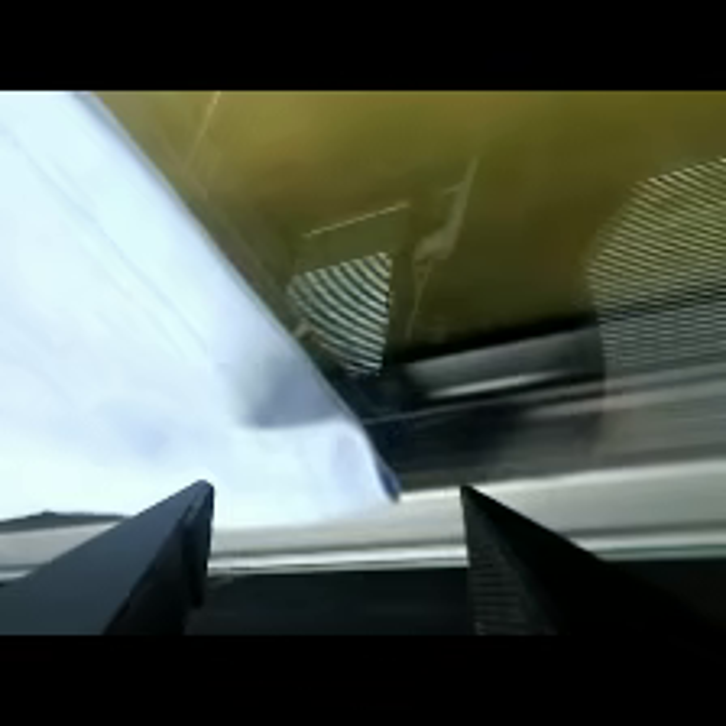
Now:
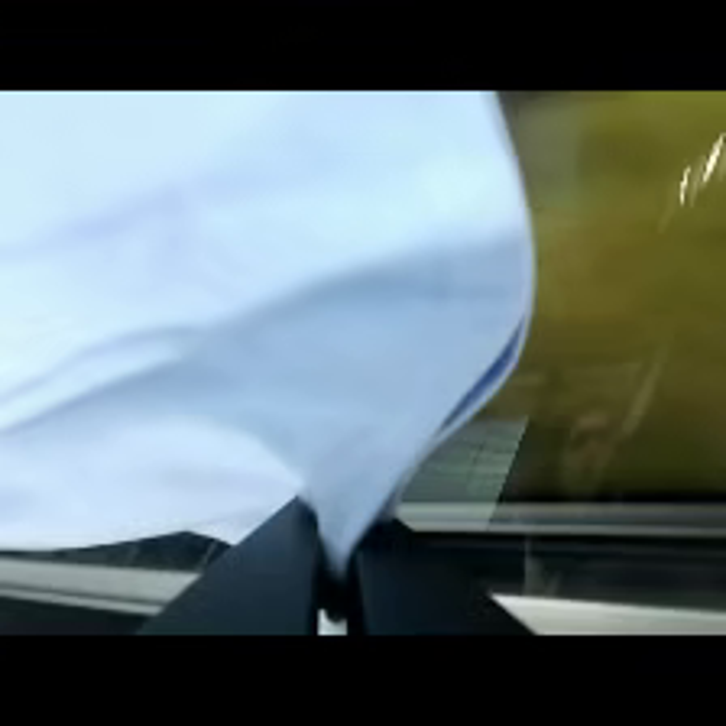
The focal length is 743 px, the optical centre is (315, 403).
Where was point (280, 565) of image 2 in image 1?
on the gripper
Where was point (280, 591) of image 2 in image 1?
on the gripper
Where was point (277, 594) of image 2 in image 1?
on the gripper
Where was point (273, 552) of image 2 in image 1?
on the gripper
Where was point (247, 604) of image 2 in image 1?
on the gripper
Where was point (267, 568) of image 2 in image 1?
on the gripper
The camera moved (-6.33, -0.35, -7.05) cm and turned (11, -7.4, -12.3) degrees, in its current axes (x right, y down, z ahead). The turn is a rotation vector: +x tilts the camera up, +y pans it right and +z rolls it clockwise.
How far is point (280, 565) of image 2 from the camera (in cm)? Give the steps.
Same point in image 1: it moves with the camera, so can't triangulate
Estimated depth ~ 11.9 cm
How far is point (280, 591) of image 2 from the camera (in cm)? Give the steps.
Same point in image 1: it moves with the camera, so can't triangulate
Estimated depth ~ 11.0 cm
